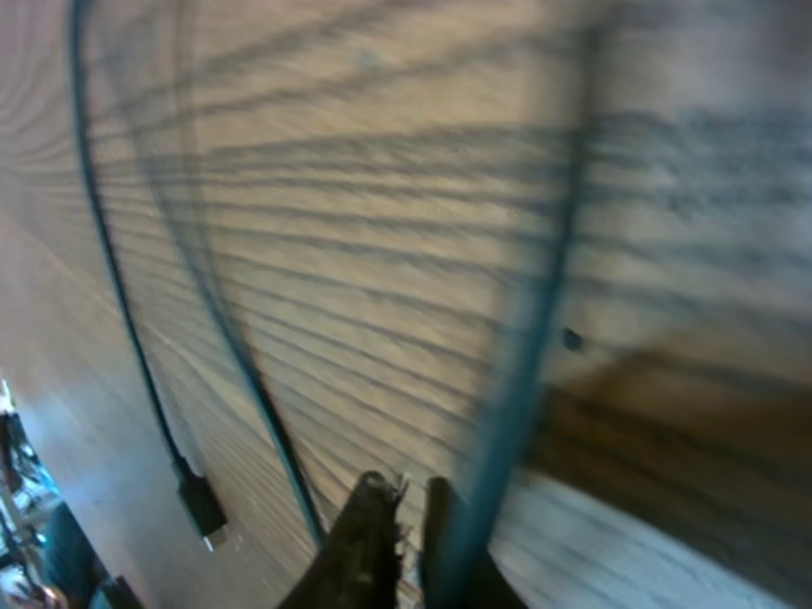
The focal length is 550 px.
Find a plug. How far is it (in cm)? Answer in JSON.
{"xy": [197, 493], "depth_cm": 23.6}
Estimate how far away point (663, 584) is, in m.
0.086
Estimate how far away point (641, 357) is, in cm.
7.7
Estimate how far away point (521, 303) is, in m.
0.089
